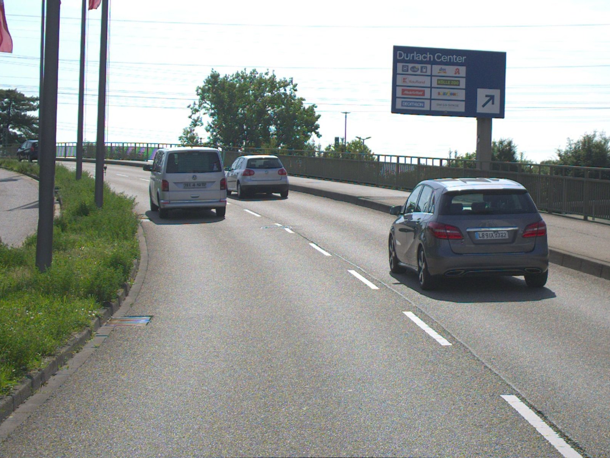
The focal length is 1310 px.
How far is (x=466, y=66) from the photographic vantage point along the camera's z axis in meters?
39.1

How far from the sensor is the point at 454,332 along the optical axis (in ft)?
45.7

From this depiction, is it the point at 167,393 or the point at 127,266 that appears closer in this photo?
the point at 167,393

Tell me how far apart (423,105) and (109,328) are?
25.7 m

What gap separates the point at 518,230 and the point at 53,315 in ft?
22.2

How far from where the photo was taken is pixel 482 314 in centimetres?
1556

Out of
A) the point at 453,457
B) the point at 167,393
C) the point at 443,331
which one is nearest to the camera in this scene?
the point at 453,457

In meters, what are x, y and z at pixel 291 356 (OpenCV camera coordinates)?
(-0.12, 1.17, 12.07)

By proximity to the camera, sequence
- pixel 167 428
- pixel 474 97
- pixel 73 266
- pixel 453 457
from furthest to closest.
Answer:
pixel 474 97 > pixel 73 266 > pixel 167 428 > pixel 453 457

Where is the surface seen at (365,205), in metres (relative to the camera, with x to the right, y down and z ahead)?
(1.83, -0.72, 39.96)

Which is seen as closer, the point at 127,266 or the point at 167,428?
the point at 167,428

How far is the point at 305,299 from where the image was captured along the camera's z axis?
17.2 m

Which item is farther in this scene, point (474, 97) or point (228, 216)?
point (474, 97)

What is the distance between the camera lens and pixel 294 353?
39.8ft

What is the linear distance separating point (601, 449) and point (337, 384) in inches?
118

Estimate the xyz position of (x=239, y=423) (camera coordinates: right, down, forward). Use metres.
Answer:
(-0.43, 1.28, 8.69)

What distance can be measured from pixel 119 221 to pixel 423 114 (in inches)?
552

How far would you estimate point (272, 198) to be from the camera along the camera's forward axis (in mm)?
43983

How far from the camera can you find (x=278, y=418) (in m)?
8.81

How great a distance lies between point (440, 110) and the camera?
3904cm

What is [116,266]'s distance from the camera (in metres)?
18.2

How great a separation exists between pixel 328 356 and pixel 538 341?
7.94 feet

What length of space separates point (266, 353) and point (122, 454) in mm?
4445
